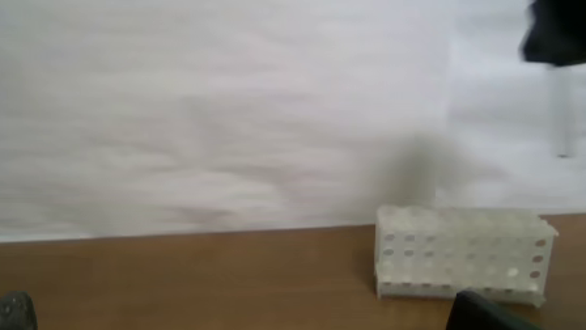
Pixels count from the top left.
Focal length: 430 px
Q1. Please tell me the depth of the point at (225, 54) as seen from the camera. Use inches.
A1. It's about 23.7 in away.

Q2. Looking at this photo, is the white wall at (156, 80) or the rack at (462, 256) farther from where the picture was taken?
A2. The white wall lies farther out.

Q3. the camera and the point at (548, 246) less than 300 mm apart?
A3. no

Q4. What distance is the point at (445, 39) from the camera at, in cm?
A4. 62.9 cm or so.

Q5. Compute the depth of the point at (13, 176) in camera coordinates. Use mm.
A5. The point at (13, 176) sits about 627 mm away.

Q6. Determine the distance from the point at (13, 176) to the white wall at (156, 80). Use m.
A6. 0.286 m or so.

